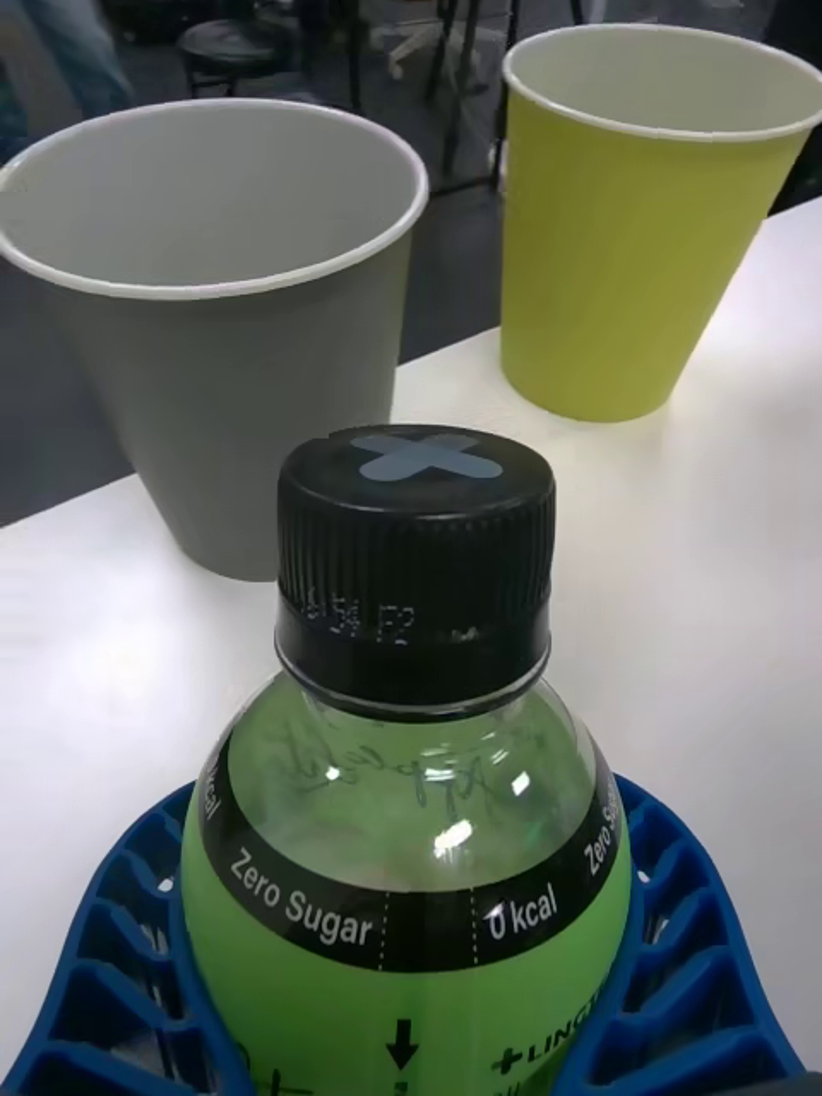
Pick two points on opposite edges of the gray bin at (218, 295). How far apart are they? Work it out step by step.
True span: about 18.5 cm
Opposite edges: (100, 394), (425, 196)
Span in pixels = sqrt((425 - 100)^2 + (394 - 196)^2) = 381 px
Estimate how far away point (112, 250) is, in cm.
39.5
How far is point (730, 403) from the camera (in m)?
0.58
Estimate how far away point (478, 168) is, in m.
2.53
